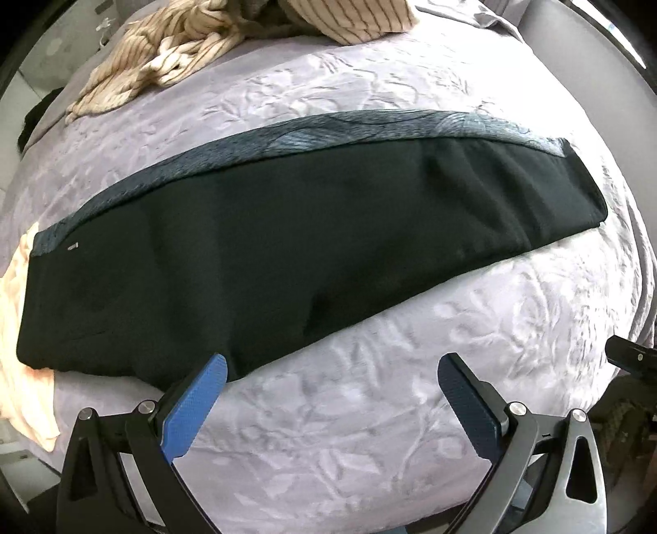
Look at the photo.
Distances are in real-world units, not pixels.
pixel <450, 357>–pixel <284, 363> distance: 11.5 cm
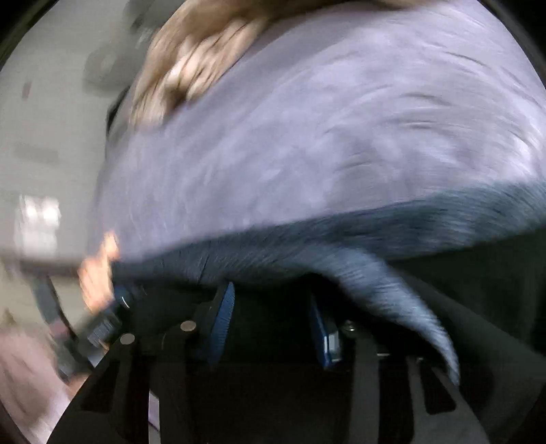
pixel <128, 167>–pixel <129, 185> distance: 7.6 cm
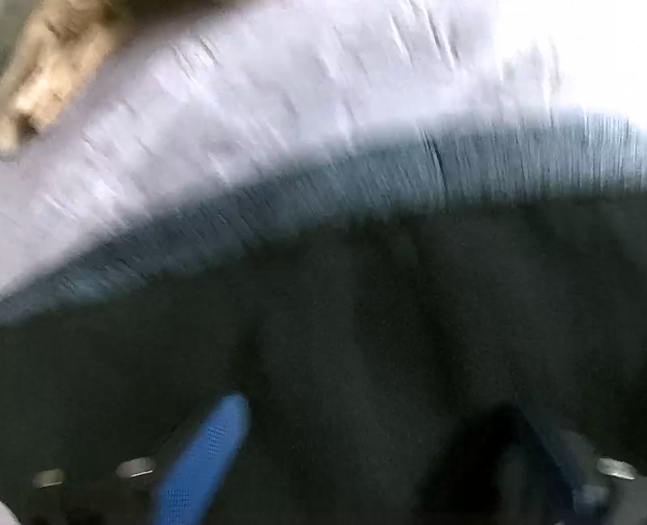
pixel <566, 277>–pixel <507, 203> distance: 3.8 cm
